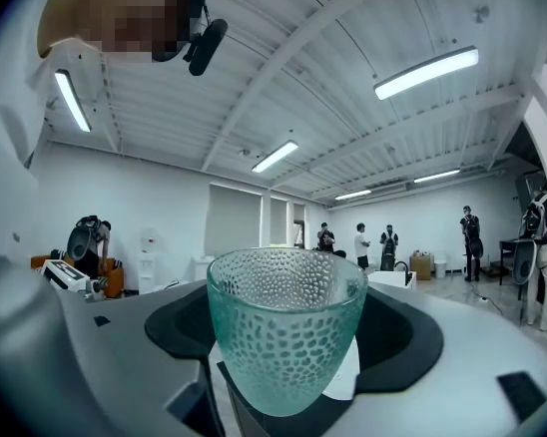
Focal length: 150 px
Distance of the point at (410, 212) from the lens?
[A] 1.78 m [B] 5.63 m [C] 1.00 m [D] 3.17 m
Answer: D
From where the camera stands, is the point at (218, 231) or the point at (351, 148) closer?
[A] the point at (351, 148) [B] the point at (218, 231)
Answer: A
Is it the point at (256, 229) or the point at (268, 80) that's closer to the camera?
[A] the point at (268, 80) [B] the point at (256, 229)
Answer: A
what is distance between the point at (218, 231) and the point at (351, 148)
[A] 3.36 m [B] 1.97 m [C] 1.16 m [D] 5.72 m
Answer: A
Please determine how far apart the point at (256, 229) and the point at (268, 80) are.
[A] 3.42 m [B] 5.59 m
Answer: A
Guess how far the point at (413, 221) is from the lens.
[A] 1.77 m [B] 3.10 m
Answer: B
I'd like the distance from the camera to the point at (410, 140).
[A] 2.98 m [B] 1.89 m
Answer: B
